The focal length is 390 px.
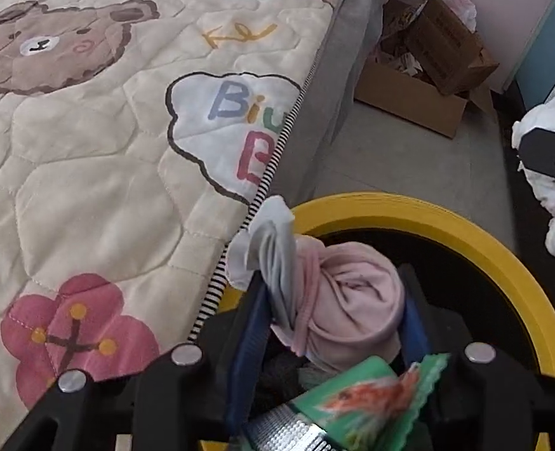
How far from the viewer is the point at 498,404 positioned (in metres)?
0.061

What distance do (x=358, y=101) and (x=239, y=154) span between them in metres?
1.141

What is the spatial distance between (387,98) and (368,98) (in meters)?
0.067

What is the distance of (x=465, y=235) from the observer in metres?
0.288

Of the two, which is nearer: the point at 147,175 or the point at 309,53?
the point at 147,175

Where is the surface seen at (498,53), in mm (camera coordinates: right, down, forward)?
(900, -702, 1311)

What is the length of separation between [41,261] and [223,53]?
243 mm

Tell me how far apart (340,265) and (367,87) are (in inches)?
50.00

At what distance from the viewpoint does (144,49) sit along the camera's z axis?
0.316m

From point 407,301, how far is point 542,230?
1.028 m

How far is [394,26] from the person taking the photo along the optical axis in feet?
3.923

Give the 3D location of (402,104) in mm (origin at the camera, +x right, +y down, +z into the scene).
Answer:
(426, -415, 1252)

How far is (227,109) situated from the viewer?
285 millimetres

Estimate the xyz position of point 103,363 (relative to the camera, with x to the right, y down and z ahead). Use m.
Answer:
(-0.086, 0.068, 0.169)

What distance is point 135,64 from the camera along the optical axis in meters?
0.302

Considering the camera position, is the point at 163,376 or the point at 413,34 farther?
the point at 413,34

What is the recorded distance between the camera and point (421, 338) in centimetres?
8.7

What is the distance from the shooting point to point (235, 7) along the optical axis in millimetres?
398

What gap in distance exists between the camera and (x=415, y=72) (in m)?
1.245

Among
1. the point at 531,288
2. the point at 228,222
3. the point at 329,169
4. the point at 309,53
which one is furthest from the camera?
the point at 329,169

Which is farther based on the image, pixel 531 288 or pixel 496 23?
pixel 496 23

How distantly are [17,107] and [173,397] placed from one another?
28.5cm

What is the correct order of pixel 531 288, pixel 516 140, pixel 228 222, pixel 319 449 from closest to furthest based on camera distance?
1. pixel 319 449
2. pixel 516 140
3. pixel 228 222
4. pixel 531 288
